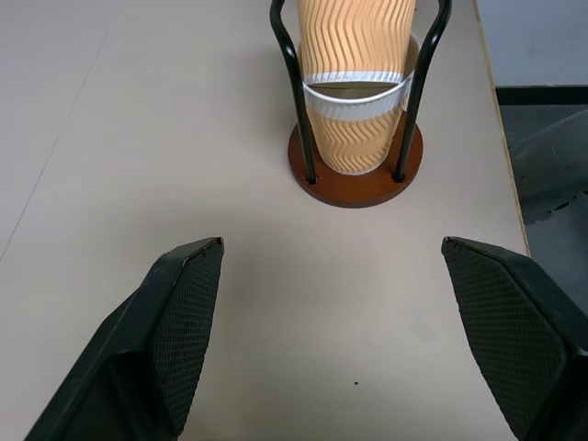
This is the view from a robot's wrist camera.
Operator: Which is at a greater distance from the camera, the surface at column 366, row 181 or the surface at column 55, row 146? Reply in plain English.
Robot: I think the surface at column 55, row 146.
Operator: Which is at a greater distance from the camera, the surface at column 397, row 32 or the surface at column 355, row 348? Reply in plain English.
Robot: I think the surface at column 355, row 348.
Operator: Which is at a greater distance from the camera, the surface at column 17, row 329 or the surface at column 204, row 304? Reply in plain English.
Robot: I think the surface at column 17, row 329.
Operator: Can you measure the surface at column 17, row 329 to the surface at column 366, row 181? Use inches. Round it. Reply in plain English.
Robot: That's roughly 11 inches.
Operator: What depth would a depth sensor at the camera report for the surface at column 304, row 364? Use inches. Round it. Reply in plain English.
Robot: 9 inches.
Operator: How far is it from the surface at column 55, row 146 over to the surface at column 204, row 304? Use inches. Round it. Reply in plain English.
Robot: 13 inches or so.
